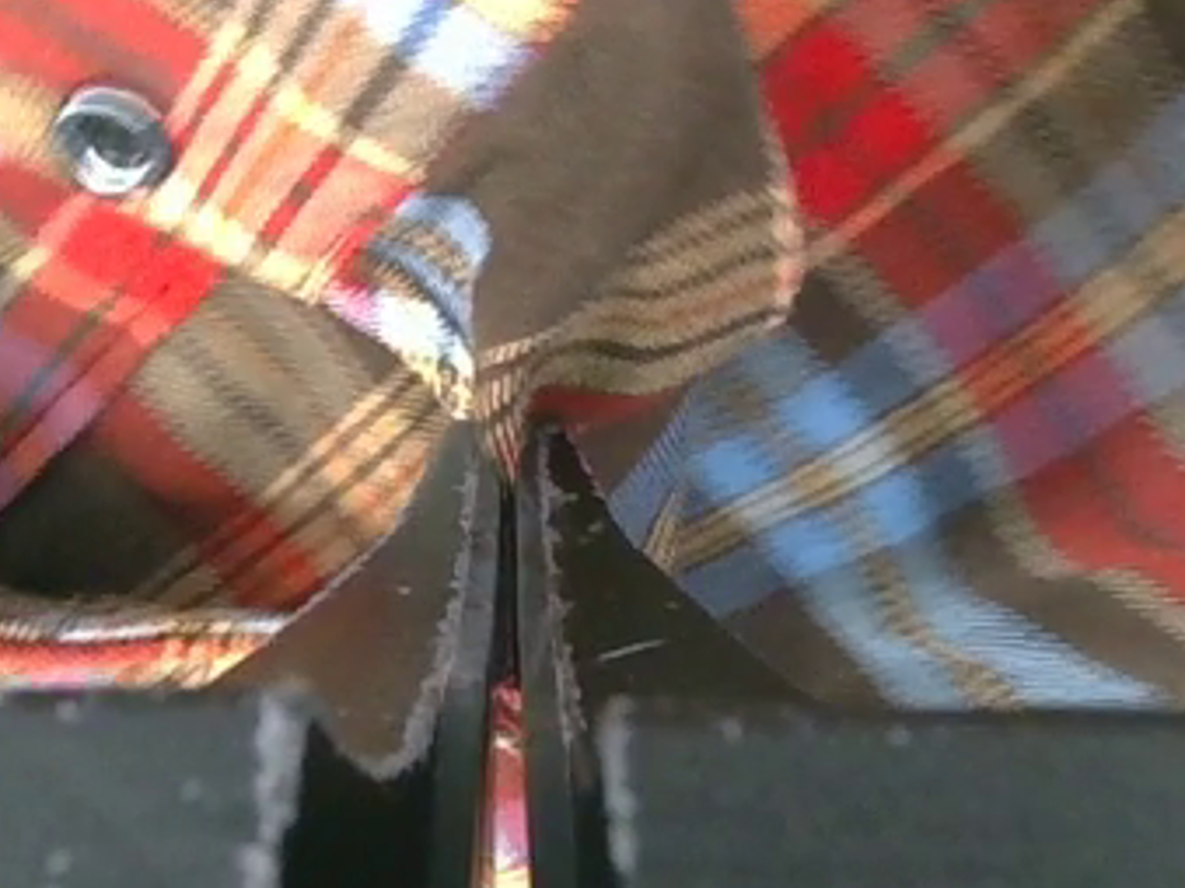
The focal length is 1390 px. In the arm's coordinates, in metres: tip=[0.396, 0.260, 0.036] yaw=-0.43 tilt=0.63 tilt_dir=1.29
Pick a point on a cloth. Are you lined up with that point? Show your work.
Cloth: pixel (582, 197)
Where the gripper would land if it went straight down: (514, 393)
Gap right in the picture ≈ 0.009 m
Gap up in the picture ≈ 0.027 m
Picture right, in the arm's axes = (cos(yaw), sin(yaw)) = (cos(-0.43), sin(-0.43)) = (0.909, -0.417)
Picture up, in the arm's axes = (-sin(yaw), cos(yaw)) = (0.417, 0.909)
Move = gap right × picture right + gap up × picture up = 0.009 × (0.909, -0.417) + 0.027 × (0.417, 0.909) = (0.019, 0.021) m
Goal = tip + move = (0.396, 0.260) + (0.019, 0.021) = (0.415, 0.281) m
Distance to move = √(0.019² + 0.021²) = 0.028 m
Lined up (within 0.02 m)? 0.028 ≥ 0.02, so no
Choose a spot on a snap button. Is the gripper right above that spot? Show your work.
Snap button: pixel (113, 134)
Where the gripper would land if it went straight down: (514, 393)
Gap right in the picture ≈ -0.037 m
Gap up in the picture ≈ 0.033 m
Picture right, in the arm's axes = (cos(yaw), sin(yaw)) = (cos(-0.43), sin(-0.43)) = (0.909, -0.417)
Picture up, in the arm's axes = (-sin(yaw), cos(yaw)) = (0.417, 0.909)
Move = gap right × picture right + gap up × picture up = -0.037 × (0.909, -0.417) + 0.033 × (0.417, 0.909) = (-0.020, 0.045) m
Goal = tip + move = (0.396, 0.260) + (-0.020, 0.045) = (0.376, 0.305) m
Distance to move = √((-0.020)² + 0.045²) = 0.049 m
Lined up (within 0.02 m)? 0.049 ≥ 0.02, so no
